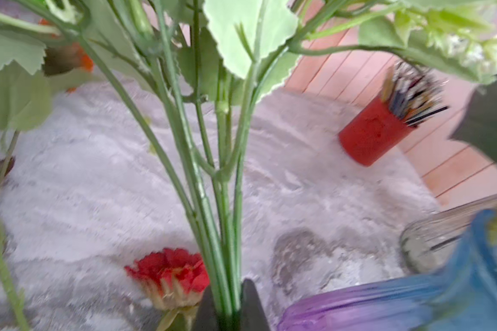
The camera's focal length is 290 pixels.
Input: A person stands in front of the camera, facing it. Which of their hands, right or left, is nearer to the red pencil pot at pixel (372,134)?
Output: left
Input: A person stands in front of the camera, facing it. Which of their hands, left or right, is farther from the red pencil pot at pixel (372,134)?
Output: right
